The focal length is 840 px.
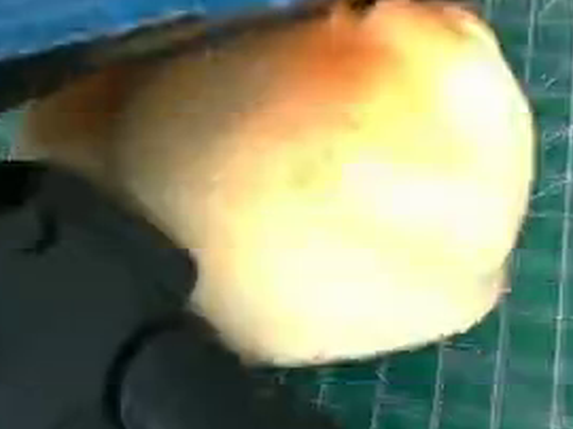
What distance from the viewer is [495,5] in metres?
0.175

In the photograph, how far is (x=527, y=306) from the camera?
0.141 meters

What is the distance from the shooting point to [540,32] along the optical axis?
0.170 m

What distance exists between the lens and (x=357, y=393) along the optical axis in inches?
5.46
